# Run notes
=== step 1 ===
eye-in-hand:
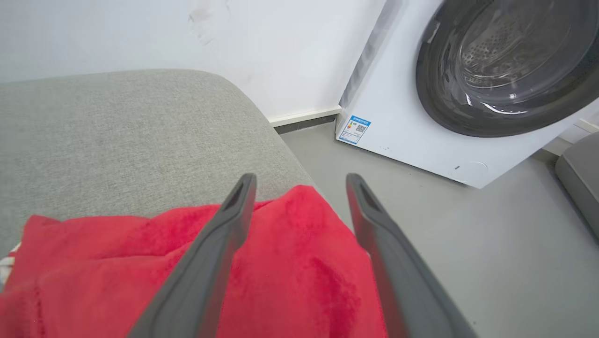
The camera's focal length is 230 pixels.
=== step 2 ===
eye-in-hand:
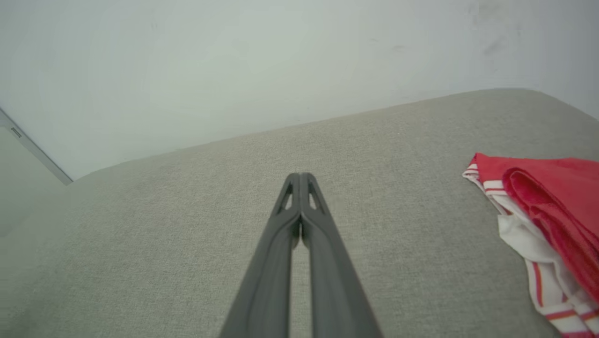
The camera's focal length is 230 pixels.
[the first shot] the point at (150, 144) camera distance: 21 centimeters
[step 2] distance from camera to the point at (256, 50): 55 centimeters
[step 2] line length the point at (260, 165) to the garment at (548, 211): 33 centimeters
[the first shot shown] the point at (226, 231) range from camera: 8 centimeters
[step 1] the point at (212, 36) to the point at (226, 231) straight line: 48 centimeters
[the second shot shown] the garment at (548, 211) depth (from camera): 16 centimeters
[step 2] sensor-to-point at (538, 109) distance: 31 centimeters
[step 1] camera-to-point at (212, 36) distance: 44 centimeters
